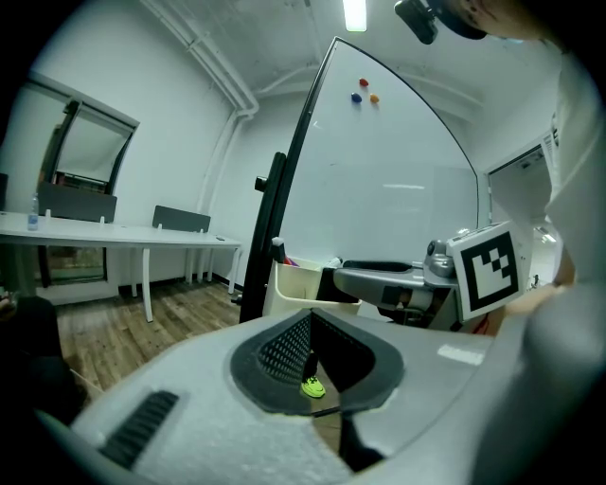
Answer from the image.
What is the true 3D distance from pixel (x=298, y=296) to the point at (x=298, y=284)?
1.8 centimetres
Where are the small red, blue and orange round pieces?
They are on the upper part of the whiteboard.
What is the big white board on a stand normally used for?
It is normally used for writing and drawing on with erasable markers.
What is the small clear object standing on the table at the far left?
A plastic bottle
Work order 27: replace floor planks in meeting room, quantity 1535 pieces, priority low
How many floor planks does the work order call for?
The work order calls for 1535 pieces.
